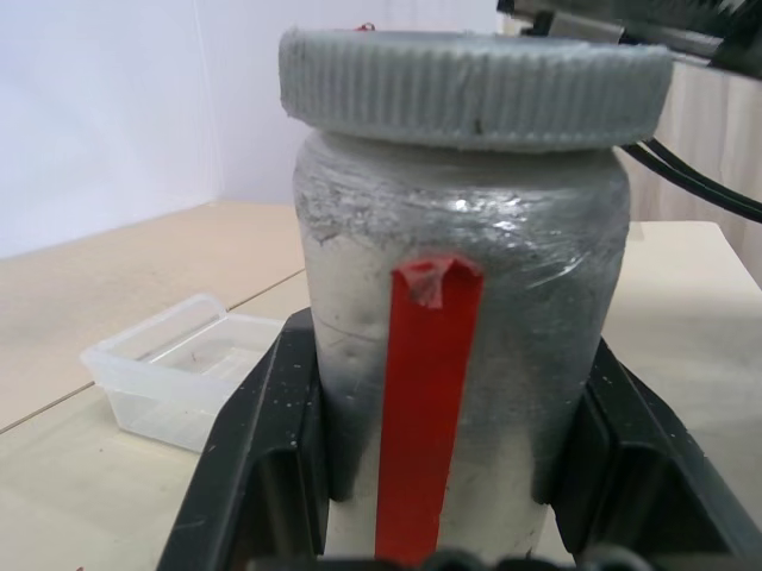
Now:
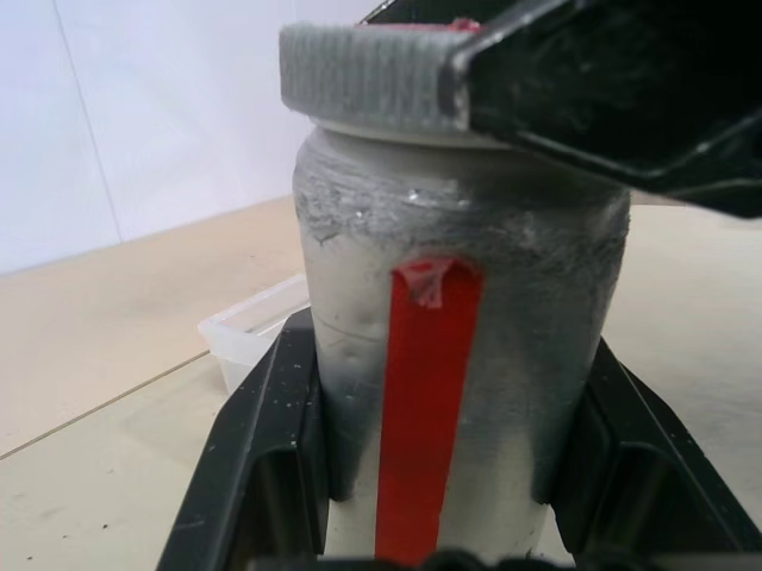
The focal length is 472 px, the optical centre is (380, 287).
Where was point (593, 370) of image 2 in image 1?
on the gripper
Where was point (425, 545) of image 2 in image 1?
on the gripper
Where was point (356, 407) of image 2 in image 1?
on the gripper
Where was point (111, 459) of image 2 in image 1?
out of view
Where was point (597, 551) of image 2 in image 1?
on the gripper
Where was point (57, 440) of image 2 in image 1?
out of view
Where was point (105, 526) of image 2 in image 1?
out of view
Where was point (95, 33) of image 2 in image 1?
out of view
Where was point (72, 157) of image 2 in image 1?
out of view
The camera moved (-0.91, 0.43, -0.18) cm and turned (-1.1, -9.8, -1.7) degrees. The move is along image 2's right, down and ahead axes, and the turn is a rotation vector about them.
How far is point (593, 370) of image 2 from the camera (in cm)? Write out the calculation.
Same point in image 1: it moves with the camera, so can't triangulate
Depth by eye ~ 7.0 cm
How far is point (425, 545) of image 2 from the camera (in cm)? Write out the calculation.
Same point in image 1: it moves with the camera, so can't triangulate
Depth by eye ~ 7.1 cm
